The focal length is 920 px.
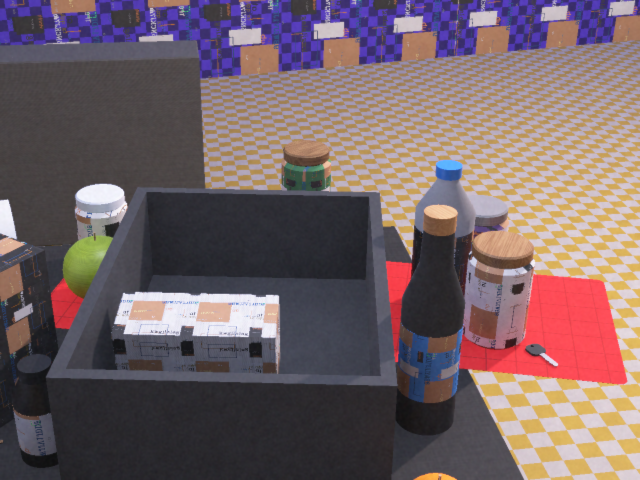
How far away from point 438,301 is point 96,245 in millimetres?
454

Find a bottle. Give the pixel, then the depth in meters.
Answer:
[34, 412], 0.833 meters

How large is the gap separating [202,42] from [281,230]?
9.837ft

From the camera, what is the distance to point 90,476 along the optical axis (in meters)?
0.836

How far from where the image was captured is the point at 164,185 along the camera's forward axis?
2609mm

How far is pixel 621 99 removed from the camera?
3.885 meters

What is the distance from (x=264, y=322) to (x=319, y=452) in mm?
154

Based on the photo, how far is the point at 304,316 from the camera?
1.100 m

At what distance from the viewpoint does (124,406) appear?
0.799 metres

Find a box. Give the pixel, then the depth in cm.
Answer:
[197,333], 90.1 cm

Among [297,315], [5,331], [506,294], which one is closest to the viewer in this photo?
[5,331]

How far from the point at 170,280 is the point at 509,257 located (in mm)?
434

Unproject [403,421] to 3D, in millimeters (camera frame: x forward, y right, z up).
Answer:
(918, 83, -181)

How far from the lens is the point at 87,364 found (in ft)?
2.858

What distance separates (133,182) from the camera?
2590 millimetres

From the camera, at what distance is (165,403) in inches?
31.38

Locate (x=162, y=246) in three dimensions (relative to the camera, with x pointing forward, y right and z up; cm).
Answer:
(116.5, -19.9, -0.8)

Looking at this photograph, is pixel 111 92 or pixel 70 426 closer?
pixel 70 426

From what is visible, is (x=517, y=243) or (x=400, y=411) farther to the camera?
(x=517, y=243)
